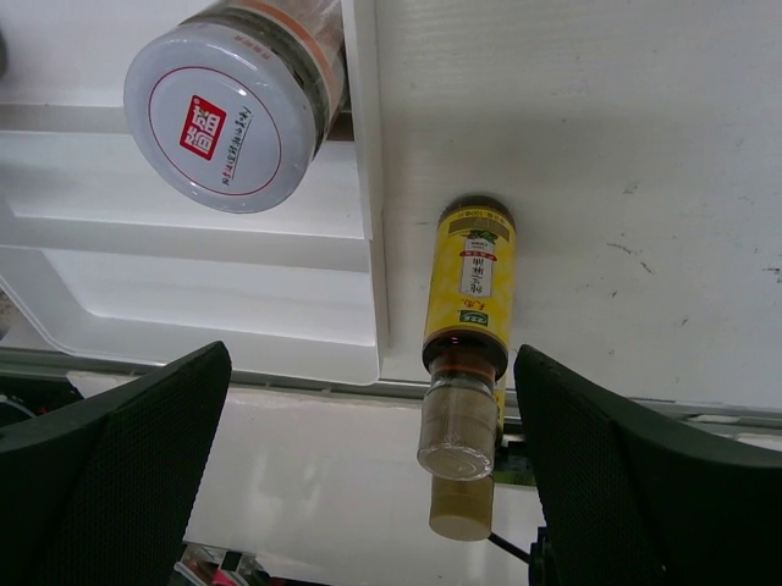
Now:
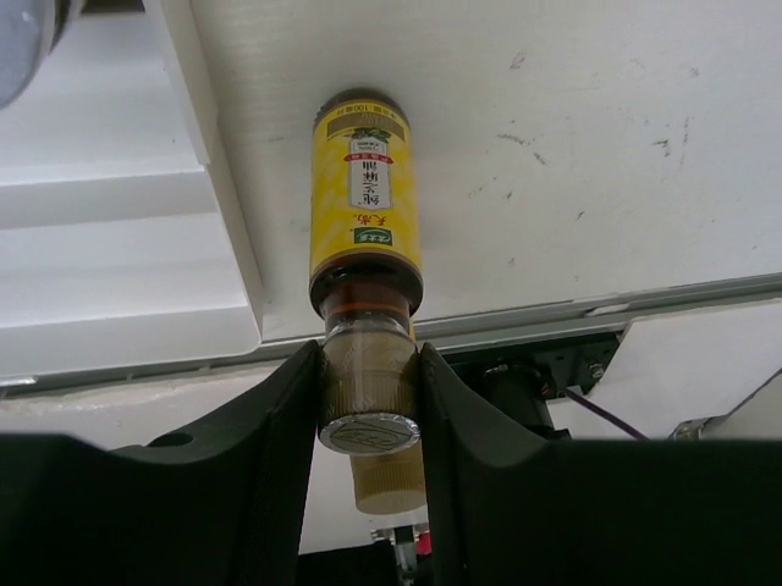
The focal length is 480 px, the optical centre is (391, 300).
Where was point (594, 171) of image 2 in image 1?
[700, 285]
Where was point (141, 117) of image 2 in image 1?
[329, 198]
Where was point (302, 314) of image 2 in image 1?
[414, 362]
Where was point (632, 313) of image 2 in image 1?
[739, 428]
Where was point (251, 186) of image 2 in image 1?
[396, 254]
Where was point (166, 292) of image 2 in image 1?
[314, 323]
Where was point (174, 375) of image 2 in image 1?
[302, 391]
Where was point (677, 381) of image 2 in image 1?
out of view
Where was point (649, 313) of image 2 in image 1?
[758, 431]
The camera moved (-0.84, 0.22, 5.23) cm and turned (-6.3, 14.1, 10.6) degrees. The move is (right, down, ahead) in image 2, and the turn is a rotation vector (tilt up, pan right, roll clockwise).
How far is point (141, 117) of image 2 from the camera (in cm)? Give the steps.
In image 1: (329, 198)
Lens distortion: small
Corrected for the turn = (329, 198) rotated by (6.3, -14.1, -10.6) degrees = (174, 158)
Disparity in y = 158 - 117 = 41 px
Pixels from centre = 158 - 300 = -142 px
Depth = (focal length × move down - pixels from centre × move ahead) / disparity = (480 × 0.22 - (-142) × 5.23) / 41 = (105.6 - (-742.66)) / 41 = 848.26 / 41 = 20.7 cm
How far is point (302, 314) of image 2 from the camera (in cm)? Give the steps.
In image 1: (414, 362)
Lens distortion: small
Corrected for the turn = (414, 362) rotated by (6.3, -14.1, -10.6) degrees = (302, 315)
Disparity in y = 315 - 314 = 1 px, too small to triangulate
Depth by eye ≈ 32.3 cm
